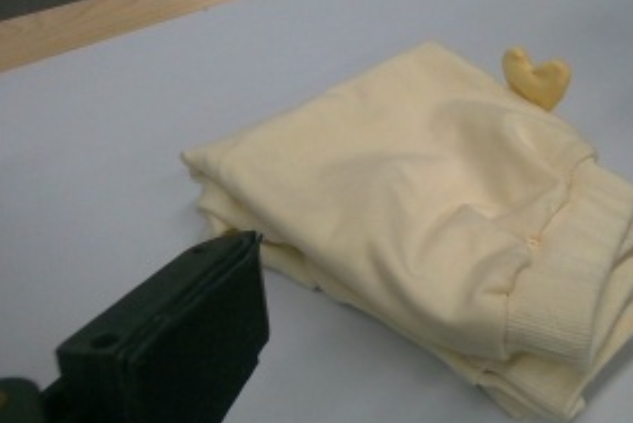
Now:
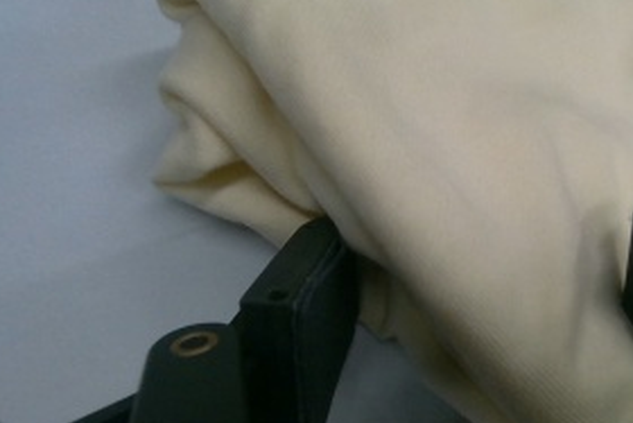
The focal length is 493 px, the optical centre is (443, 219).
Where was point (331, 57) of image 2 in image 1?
[253, 175]
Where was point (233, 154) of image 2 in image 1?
[229, 226]
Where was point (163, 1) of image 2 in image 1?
[193, 176]
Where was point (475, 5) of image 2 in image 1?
[327, 129]
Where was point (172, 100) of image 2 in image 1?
[203, 212]
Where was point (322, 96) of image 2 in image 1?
[251, 190]
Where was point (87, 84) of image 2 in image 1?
[171, 220]
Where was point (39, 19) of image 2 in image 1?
[148, 200]
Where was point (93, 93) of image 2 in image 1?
[174, 222]
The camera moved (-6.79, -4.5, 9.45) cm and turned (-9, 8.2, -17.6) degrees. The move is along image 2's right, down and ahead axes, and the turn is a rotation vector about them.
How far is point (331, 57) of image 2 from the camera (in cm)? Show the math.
Match in image 1: (253, 175)
Lens distortion: small
Corrected for the turn = (253, 175) rotated by (9, -8.2, 17.6) degrees = (196, 17)
Shift in x = 196 − 331 = -135 px
Pixels from centre = 196 − 443 = -247 px
Depth = (focal length × move right − pixels from centre × move ahead) ÷ shift = (493 × (-6.79) − (-247) × 9.45) ÷ (-135) = (-3347.47 − (-2334.15)) ÷ (-135) = -1013.32 ÷ (-135) = 7.5 cm
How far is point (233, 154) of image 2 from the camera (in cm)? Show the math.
Match in image 1: (229, 226)
Lens distortion: small
Corrected for the turn = (229, 226) rotated by (9, -8.2, 17.6) degrees = (155, 63)
Shift in y = 63 − 154 = -91 px
Pixels from centre = 63 − 219 = -156 px
Depth = (focal length × move down − pixels from centre × move ahead) ÷ shift = (493 × (-4.5) − (-156) × 9.45) ÷ (-91) = (-2218.5 − (-1474.2)) ÷ (-91) = -744.3 ÷ (-91) = 8.2 cm
